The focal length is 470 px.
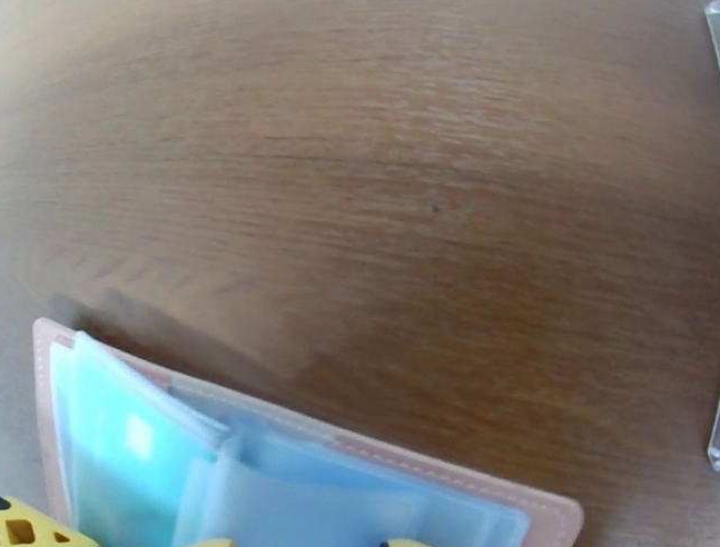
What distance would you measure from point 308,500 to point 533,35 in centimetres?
11.2

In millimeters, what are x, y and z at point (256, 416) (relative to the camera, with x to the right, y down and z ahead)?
(-24, 33, 103)

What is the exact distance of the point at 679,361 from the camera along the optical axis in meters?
0.077

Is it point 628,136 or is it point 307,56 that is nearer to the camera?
point 628,136

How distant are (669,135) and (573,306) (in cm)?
4.3

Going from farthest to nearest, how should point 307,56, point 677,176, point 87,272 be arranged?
point 87,272 → point 307,56 → point 677,176

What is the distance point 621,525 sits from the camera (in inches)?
3.12

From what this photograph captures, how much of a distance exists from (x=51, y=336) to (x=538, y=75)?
0.516 feet

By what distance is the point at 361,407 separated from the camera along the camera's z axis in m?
0.098

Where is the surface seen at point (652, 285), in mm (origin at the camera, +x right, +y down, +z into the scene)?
(59, 1, 79)

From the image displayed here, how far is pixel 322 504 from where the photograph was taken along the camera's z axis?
0.092 meters

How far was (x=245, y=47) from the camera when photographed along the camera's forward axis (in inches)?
4.19

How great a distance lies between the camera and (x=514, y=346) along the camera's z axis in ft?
0.290

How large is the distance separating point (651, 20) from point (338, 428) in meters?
0.120

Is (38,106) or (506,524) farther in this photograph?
(38,106)

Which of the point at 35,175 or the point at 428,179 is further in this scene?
the point at 35,175

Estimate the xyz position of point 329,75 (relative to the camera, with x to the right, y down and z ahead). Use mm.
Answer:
(-6, -45, 100)

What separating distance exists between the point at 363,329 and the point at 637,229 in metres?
0.061

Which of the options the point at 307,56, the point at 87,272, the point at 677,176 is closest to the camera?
the point at 677,176

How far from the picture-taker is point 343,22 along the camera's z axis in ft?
0.323

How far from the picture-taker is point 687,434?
2.98 inches

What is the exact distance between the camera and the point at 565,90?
8.4cm

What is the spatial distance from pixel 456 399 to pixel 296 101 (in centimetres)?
7.4
